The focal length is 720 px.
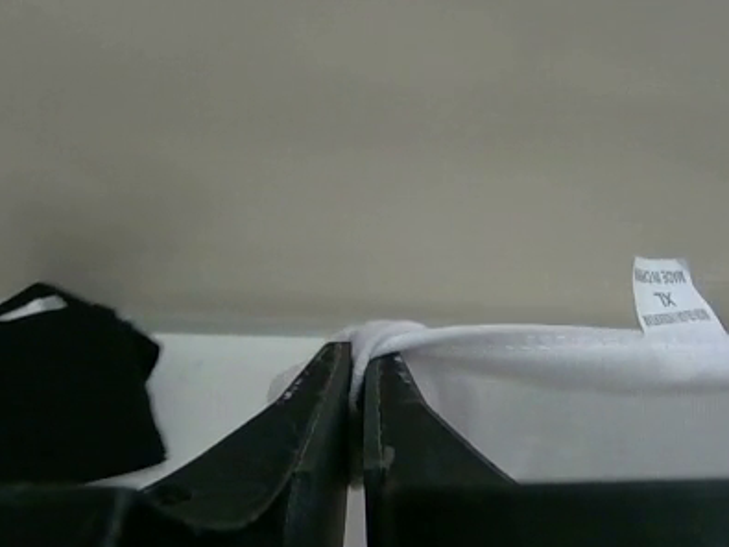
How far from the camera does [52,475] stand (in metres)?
0.597

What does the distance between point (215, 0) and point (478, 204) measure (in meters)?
0.322

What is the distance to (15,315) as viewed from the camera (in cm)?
67.9

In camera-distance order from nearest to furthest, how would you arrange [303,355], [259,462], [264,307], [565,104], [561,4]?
1. [259,462]
2. [561,4]
3. [565,104]
4. [303,355]
5. [264,307]

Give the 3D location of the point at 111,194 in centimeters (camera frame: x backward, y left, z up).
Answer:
(-73.1, 25.5, 7.9)

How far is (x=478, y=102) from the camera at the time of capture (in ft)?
2.202

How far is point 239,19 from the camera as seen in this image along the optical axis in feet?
2.025

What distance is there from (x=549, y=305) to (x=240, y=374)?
36.3 centimetres

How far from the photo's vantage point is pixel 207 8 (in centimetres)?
61.1

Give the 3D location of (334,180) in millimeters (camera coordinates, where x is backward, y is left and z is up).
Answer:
(-725, 29, 93)

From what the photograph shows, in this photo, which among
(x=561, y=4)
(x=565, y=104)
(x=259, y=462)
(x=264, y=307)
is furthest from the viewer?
(x=264, y=307)

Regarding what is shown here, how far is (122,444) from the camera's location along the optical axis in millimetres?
630

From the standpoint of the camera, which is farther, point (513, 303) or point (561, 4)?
point (513, 303)

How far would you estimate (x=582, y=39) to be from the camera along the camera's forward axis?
0.633 metres

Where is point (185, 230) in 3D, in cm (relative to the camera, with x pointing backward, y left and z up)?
(-76.1, 18.8, 4.5)

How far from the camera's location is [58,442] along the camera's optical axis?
1.996 feet

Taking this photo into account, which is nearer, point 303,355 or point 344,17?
point 344,17

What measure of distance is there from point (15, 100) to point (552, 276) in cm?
57.6

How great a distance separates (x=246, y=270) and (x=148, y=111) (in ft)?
0.672

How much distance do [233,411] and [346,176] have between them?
256mm

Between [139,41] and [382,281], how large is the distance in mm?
353

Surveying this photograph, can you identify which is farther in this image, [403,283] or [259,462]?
[403,283]

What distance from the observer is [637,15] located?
0.621 meters
